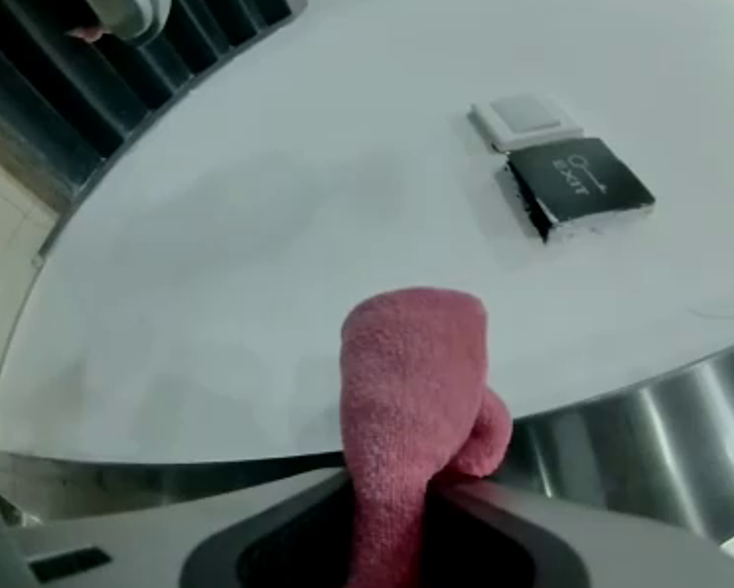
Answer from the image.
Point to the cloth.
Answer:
(407, 407)
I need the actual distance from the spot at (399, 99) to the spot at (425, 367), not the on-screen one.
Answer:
14.0in.
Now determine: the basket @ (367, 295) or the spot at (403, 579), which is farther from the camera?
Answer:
Not in frame.
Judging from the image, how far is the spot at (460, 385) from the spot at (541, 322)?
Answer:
3.5in.
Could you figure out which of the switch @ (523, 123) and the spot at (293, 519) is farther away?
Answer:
The switch @ (523, 123).
